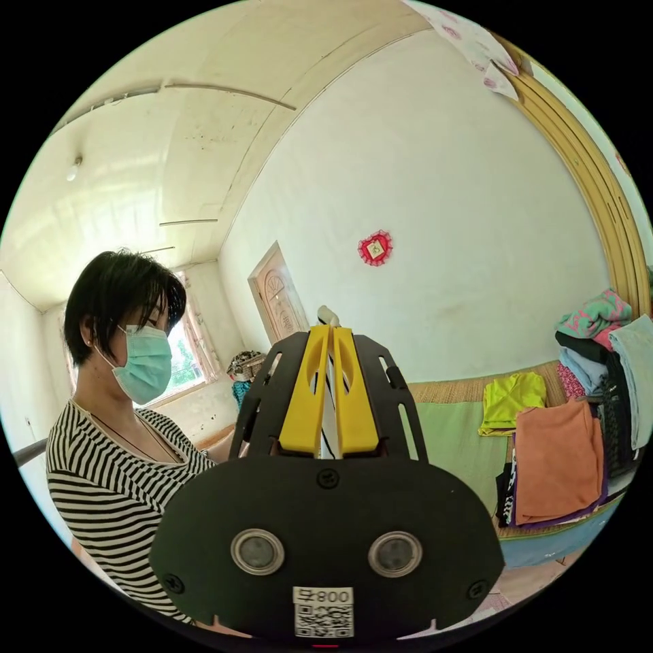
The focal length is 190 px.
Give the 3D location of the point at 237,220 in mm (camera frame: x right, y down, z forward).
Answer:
(-1488, -1832, 2573)

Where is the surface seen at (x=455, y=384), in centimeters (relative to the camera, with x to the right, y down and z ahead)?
(86.2, 34.8, 110.9)

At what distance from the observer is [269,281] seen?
2.58 m

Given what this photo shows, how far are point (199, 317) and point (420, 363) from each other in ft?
11.86

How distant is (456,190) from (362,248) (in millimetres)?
818

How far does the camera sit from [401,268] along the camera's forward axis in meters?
1.25

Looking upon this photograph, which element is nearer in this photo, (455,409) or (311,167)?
(455,409)

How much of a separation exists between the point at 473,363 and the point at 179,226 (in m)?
3.80

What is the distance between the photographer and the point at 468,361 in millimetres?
1108

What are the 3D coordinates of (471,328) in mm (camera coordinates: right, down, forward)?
(925, -34, 1042)

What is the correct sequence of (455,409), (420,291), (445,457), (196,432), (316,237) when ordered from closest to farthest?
(445,457) → (455,409) → (420,291) → (316,237) → (196,432)

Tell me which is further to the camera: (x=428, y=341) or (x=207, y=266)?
(x=207, y=266)

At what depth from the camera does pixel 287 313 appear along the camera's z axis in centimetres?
251.4

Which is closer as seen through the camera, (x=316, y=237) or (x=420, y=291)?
(x=420, y=291)

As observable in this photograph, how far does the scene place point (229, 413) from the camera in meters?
3.05

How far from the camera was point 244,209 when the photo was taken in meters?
2.36

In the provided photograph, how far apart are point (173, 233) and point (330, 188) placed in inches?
98.89

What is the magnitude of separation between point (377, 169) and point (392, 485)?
1.67m

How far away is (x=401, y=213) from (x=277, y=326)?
222.8 cm

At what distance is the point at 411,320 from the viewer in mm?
1331

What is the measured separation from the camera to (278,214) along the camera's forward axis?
1928mm

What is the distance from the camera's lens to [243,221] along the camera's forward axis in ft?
8.10

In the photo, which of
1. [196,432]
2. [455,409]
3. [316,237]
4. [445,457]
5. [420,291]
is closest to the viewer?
[445,457]
